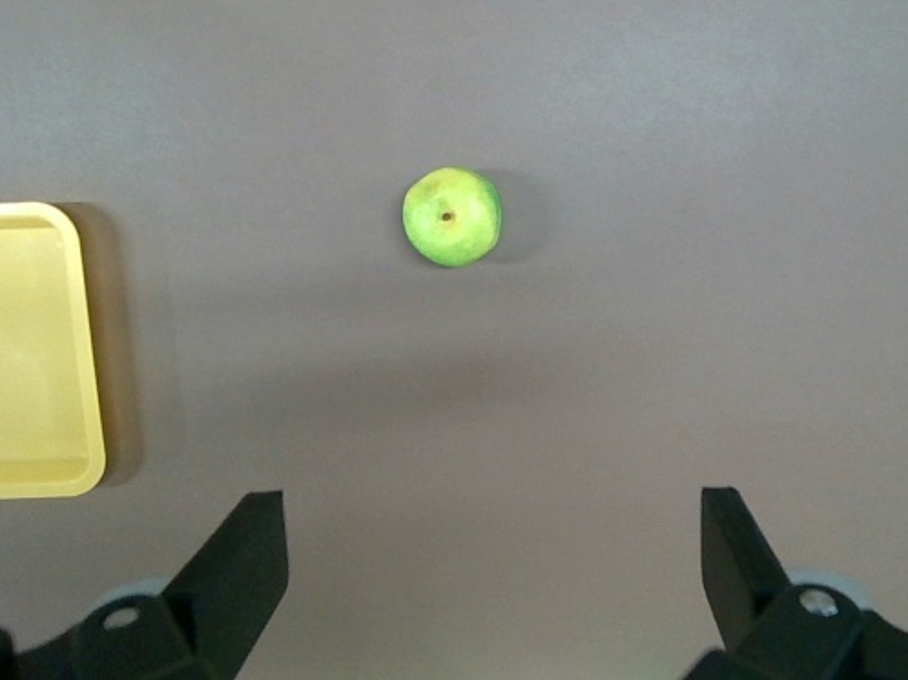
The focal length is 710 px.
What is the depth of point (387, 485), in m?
0.65
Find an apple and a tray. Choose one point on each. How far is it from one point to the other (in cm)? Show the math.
Apple: at (447, 214), depth ≈ 54.9 cm
Tray: at (17, 352), depth ≈ 63.3 cm
Gap across the image ≈ 42.0 cm
Depth gap = 63.3 - 54.9 = 8.4 cm
Straight-line distance = √(gap across the image² + depth gap²) = √(42.0² + 8.4²) = 42.8 cm
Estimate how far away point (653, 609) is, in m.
0.66
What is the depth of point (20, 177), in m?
0.62
